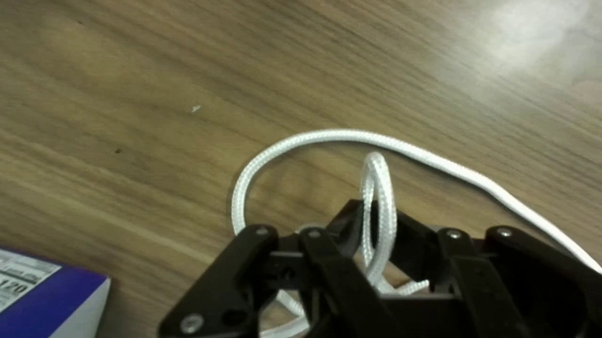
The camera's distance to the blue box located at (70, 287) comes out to 17 centimetres.
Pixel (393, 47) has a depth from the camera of 17 centimetres.
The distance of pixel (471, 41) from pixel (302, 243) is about 14 centimetres.
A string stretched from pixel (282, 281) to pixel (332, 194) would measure 9 centimetres.
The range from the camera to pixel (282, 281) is 11 centimetres.
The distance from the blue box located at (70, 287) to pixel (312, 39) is 17 centimetres.
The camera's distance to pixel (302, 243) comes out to 12 centimetres.
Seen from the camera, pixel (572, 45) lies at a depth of 18 centimetres.
